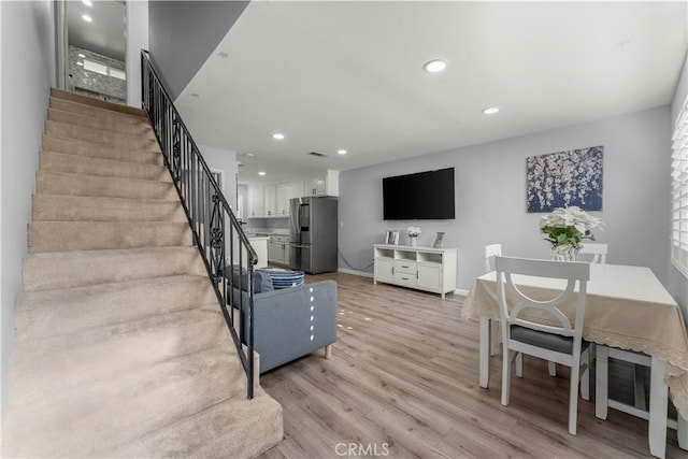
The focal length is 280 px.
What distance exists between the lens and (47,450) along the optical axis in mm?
1067

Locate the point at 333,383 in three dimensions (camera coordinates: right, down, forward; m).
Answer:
(-0.07, 1.10, 2.04)

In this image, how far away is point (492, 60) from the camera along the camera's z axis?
2.11 m

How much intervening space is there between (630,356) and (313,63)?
272 centimetres

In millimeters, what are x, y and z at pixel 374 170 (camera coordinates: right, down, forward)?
(643, -1240, 5957)

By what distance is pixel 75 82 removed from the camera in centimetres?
523

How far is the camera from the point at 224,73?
2371 mm

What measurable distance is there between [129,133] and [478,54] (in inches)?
138

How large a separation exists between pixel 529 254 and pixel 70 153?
5205 millimetres

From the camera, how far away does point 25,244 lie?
1.67 m

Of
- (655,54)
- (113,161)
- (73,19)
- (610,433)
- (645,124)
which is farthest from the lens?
(73,19)

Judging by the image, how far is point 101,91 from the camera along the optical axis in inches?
217

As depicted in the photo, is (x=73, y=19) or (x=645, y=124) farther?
(x=73, y=19)

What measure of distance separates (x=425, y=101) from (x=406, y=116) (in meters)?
0.42

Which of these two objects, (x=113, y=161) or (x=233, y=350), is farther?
(x=113, y=161)

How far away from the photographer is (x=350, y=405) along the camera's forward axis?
5.87ft

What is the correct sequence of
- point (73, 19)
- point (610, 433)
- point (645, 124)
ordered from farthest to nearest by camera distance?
point (73, 19) > point (645, 124) > point (610, 433)

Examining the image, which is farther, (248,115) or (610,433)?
(248,115)

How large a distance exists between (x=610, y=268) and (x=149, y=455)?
125 inches

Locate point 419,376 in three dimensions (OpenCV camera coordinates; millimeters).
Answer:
(569, 1105, 2131)

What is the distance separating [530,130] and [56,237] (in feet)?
16.0

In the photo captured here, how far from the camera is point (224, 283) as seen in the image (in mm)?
1826

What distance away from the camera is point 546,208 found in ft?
12.1
